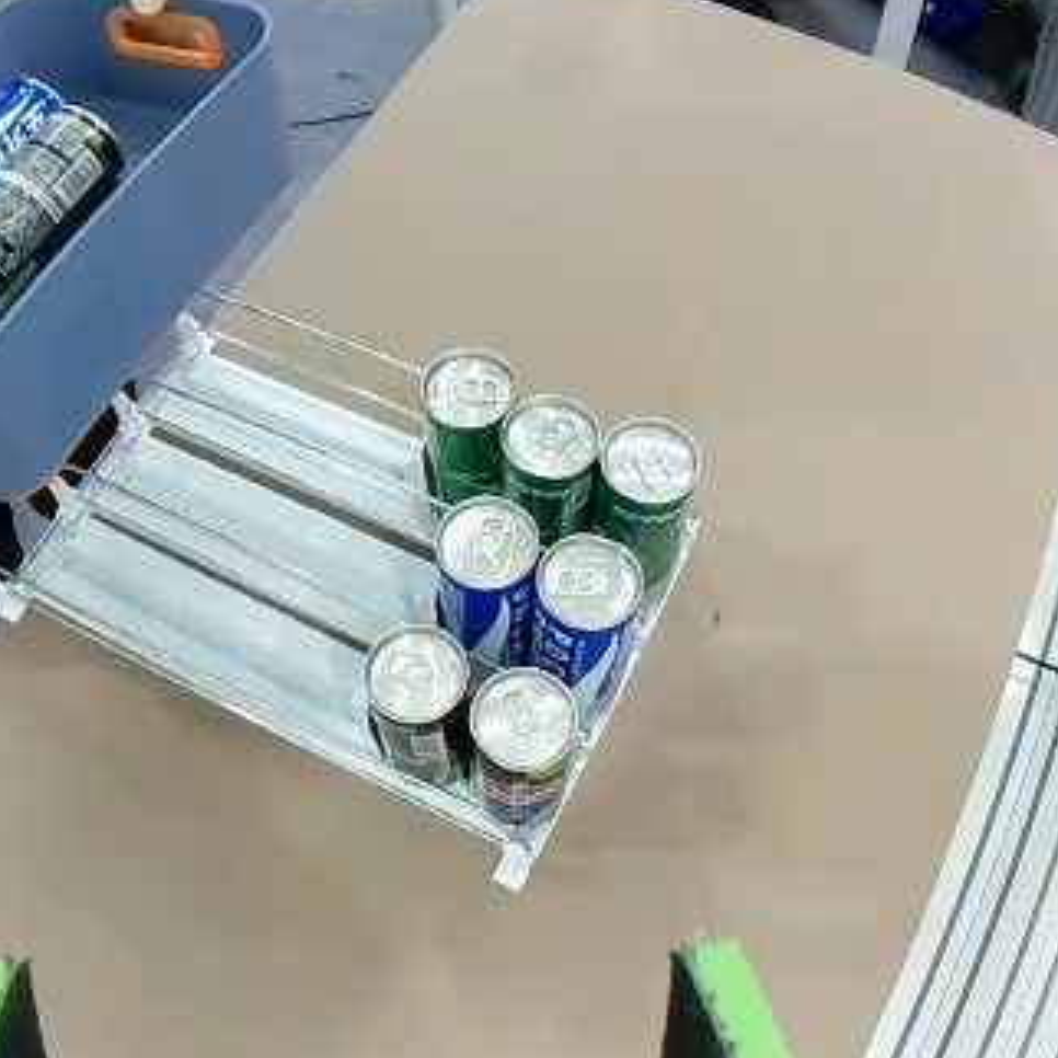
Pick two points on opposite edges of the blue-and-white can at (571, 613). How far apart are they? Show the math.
Physical span ≈ 4.7 cm
Edge pixels: (538, 603), (629, 633)
Span in pixels = sqrt((629 - 538)^2 + (633 - 603)^2) = 96 px
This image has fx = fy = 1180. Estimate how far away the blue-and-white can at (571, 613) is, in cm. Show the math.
Distance = focal length * physical span / span in pixels = 1180 * 4.7 / 96 = 57.8 cm
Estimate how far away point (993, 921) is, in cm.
72.4
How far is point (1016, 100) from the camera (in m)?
1.969
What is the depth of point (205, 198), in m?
0.540
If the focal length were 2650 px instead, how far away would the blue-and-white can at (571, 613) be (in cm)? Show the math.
Distance = focal length * physical span / span in pixels = 2650 * 4.7 / 96 = 129.7 cm
